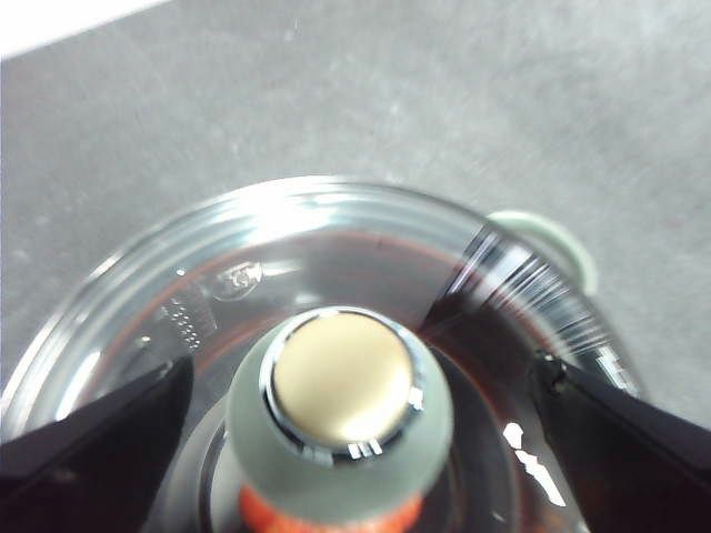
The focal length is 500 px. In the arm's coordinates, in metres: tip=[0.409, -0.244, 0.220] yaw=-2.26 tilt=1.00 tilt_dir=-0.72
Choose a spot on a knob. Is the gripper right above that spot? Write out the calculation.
Knob: at (334, 514)
Where the gripper would land: (361, 387)
Error right in the image ≈ -0.007 m
Error up in the image ≈ -0.028 m
Image right, in the arm's axes = (cos(yaw), sin(yaw)) = (cos(-2.26), sin(-2.26)) = (-0.636, -0.772)
Image up, in the arm's axes = (-sin(yaw), cos(yaw)) = (0.772, -0.636)
Move = error right × image right + error up × image up = -0.007 × (-0.636, -0.772) + (-0.028) × (0.772, -0.636) = (-0.017, 0.023) m
Target = tip + move = (0.409, -0.244) + (-0.017, 0.023) = (0.392, -0.221) m
Distance to move = √((-0.017)² + 0.023²) = 0.029 m
Lined up (within 0.02 m)? 0.029 ≥ 0.02, so no
